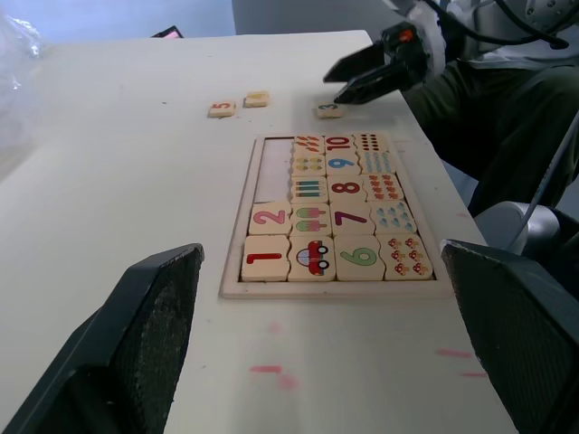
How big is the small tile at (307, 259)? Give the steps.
Physical span: about 2.7 cm
Edge pixels: (289, 259), (334, 259)
Apparent span = 334 - 289 = 45 px
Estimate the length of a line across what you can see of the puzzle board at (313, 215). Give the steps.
Physical span: about 13.2 cm
Edge pixels: (237, 216), (424, 214)
Apparent span = sqrt((424 - 237)^2 + (216 - 214)^2) = 187 px
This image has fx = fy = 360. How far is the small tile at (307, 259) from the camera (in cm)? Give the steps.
Distance from the camera = focal length * physical span / apparent span = 360 * 2.7 / 45 = 21.6 cm
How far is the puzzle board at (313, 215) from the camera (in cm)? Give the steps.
Distance from the camera = focal length * physical span / apparent span = 360 * 13.2 / 187 = 25.4 cm
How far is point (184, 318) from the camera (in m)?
0.085
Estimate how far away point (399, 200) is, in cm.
26.0
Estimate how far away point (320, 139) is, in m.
0.336
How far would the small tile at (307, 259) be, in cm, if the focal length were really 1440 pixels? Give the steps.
Distance from the camera = focal length * physical span / apparent span = 1440 * 2.7 / 45 = 86.4 cm
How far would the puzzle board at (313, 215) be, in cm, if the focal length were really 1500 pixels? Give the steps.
Distance from the camera = focal length * physical span / apparent span = 1500 * 13.2 / 187 = 105.9 cm
